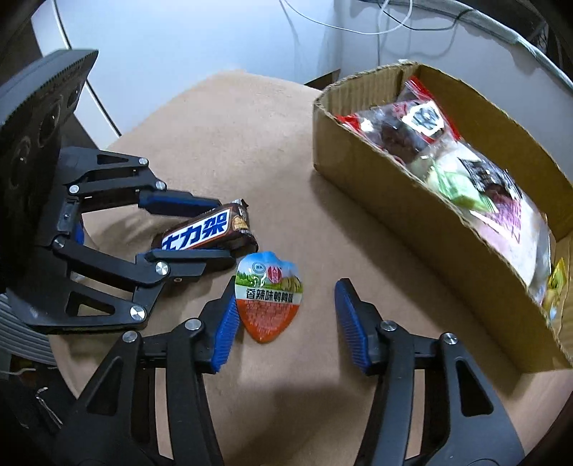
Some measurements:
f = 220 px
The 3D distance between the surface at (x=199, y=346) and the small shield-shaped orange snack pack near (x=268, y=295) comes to 49 mm.
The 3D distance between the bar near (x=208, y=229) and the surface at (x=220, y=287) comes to 36 mm.
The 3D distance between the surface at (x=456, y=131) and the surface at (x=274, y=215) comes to 147 mm.
